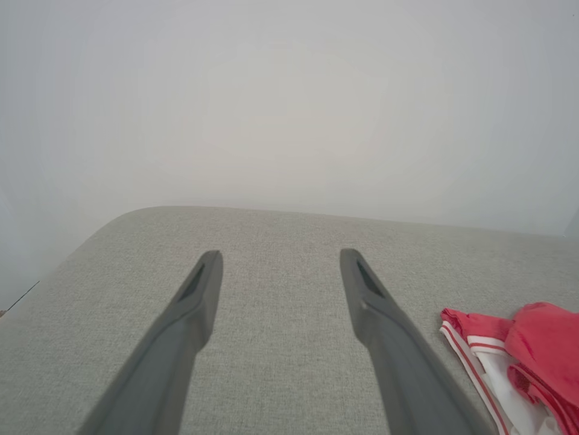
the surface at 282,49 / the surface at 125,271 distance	433 mm
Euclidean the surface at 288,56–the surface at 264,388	505 mm
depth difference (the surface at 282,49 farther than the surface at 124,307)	207 mm
